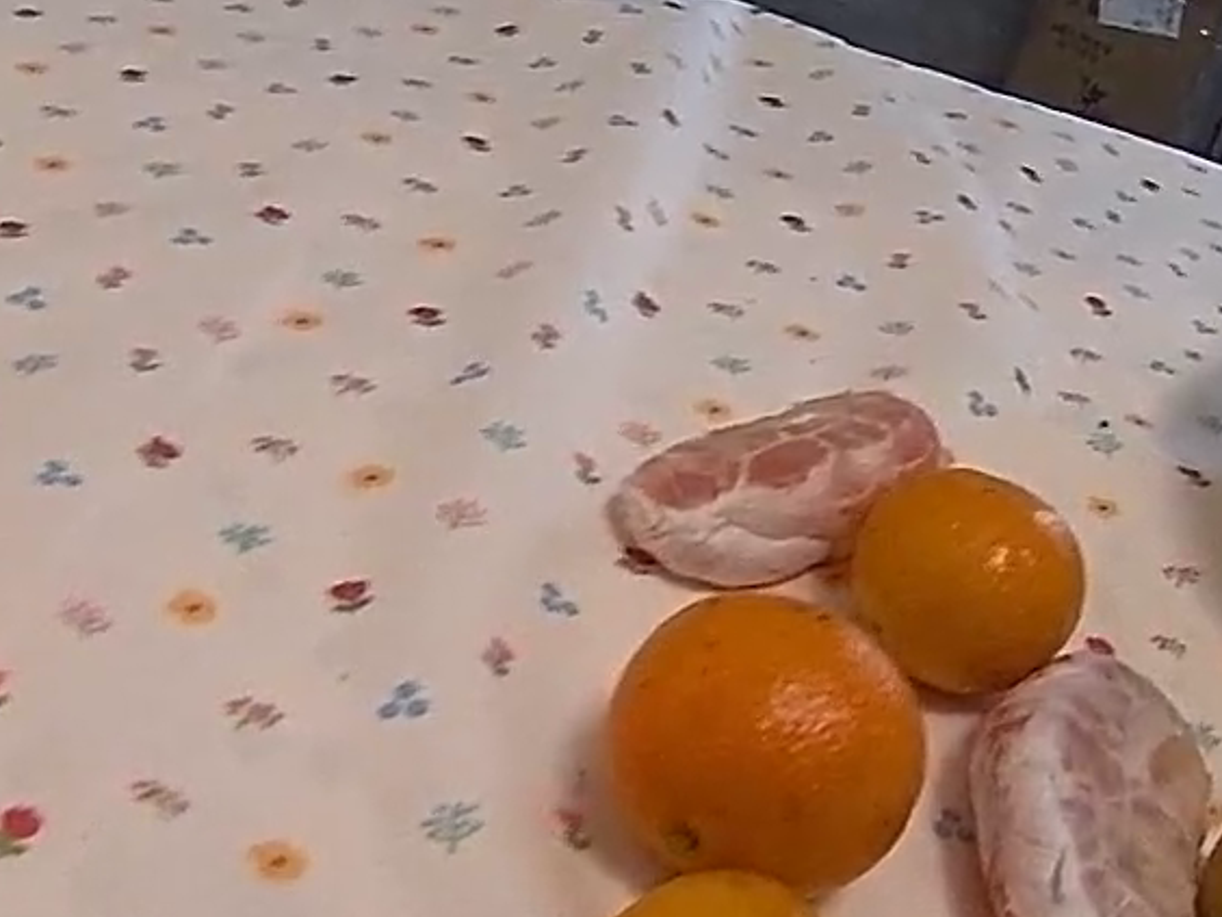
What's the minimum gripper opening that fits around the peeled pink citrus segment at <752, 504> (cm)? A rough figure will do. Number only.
3
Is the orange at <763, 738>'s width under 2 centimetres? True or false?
False
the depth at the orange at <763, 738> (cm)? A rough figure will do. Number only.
21
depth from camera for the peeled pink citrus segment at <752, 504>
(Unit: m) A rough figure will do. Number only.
0.27
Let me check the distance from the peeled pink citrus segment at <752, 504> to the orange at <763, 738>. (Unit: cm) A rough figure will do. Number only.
7
